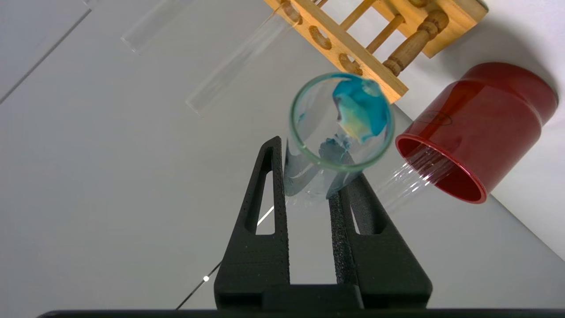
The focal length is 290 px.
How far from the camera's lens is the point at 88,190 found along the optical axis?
0.419 meters

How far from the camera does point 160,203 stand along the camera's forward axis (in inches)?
16.55

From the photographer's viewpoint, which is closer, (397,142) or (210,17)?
(397,142)

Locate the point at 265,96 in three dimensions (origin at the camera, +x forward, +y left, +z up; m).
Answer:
(0.420, 0.021, 0.089)

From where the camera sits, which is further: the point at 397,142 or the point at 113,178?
the point at 113,178

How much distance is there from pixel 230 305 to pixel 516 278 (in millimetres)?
514

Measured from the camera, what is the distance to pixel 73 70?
0.422 meters

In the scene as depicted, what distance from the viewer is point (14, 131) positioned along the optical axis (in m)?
0.418

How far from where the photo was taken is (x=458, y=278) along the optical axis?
1.353ft

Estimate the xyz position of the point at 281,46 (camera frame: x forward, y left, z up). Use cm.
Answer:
(42.1, -0.3, 16.4)

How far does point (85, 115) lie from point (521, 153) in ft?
1.703

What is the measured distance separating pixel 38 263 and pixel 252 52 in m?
0.455

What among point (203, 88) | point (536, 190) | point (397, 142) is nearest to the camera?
point (203, 88)

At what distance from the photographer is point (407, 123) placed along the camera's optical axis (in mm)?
417

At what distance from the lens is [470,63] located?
24.4 centimetres

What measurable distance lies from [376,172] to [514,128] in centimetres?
22.1

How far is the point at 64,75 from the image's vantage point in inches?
16.60

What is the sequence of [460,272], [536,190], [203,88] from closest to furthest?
[203,88], [536,190], [460,272]

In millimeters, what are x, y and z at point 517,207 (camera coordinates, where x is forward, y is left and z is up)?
(384, -324, -69)

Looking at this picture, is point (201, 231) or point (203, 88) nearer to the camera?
point (203, 88)

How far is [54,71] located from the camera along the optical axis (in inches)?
16.59

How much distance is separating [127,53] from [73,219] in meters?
0.260

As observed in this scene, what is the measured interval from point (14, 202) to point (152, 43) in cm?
31.1
